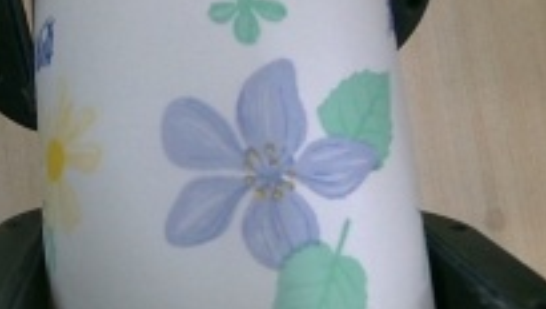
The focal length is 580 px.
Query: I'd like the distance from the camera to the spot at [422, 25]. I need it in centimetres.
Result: The depth is 18.2 cm.
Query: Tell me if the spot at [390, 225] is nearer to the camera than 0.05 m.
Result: no
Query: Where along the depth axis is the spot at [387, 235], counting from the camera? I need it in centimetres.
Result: The camera is 6.3 cm from the spot at [387, 235].
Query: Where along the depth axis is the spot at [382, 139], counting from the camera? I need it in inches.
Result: Maybe 2.6 in.
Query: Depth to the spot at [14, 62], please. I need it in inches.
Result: Looks like 3.2 in.
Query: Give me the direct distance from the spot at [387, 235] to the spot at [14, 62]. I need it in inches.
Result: ~2.2 in
